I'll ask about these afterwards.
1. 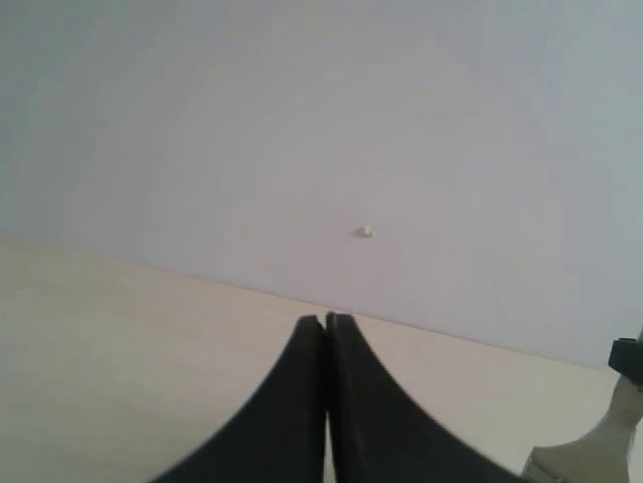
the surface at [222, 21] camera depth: 58.7 centimeters
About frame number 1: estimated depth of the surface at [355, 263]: 69.3 centimeters
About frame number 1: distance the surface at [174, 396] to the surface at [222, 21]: 41.6 centimeters
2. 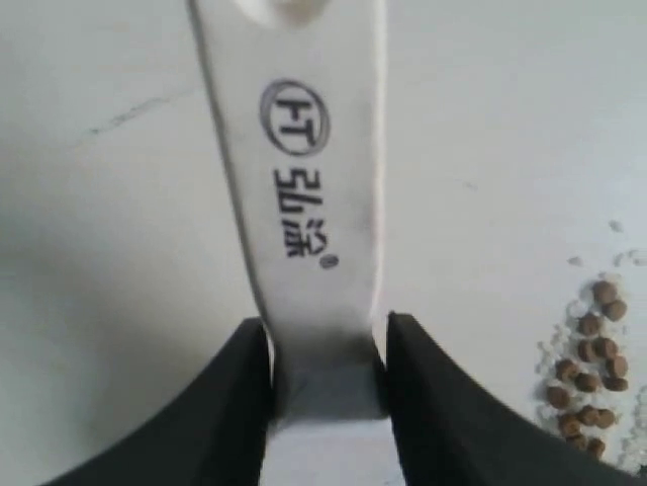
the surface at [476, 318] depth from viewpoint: 17.3 centimeters
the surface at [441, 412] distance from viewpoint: 7.4 centimeters
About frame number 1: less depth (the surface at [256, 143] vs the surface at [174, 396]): The surface at [174, 396]
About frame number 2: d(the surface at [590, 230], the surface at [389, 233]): 6.9 centimeters
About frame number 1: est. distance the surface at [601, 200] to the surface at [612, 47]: 19.7 centimeters
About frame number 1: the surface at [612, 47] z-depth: 61.4 centimeters
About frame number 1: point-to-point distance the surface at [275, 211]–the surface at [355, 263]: 13.4 centimeters
